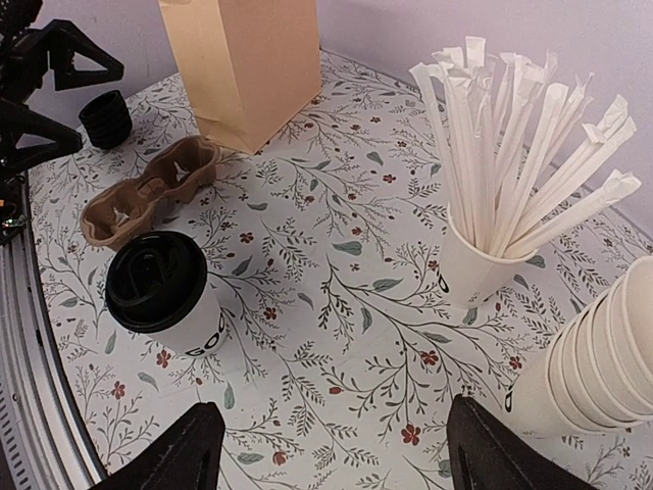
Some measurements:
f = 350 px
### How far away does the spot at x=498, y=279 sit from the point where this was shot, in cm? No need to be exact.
~27 centimeters

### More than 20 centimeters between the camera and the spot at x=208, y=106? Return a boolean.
True

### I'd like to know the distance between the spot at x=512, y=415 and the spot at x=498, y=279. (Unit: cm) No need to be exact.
~12 centimeters

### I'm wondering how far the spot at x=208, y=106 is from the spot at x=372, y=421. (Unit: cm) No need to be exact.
~45 centimeters

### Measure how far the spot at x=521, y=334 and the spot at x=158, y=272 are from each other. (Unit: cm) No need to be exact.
~34 centimeters

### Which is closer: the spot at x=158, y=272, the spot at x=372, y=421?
The spot at x=158, y=272

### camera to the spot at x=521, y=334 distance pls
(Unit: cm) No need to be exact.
~31 centimeters

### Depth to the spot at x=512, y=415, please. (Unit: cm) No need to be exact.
~24 centimeters

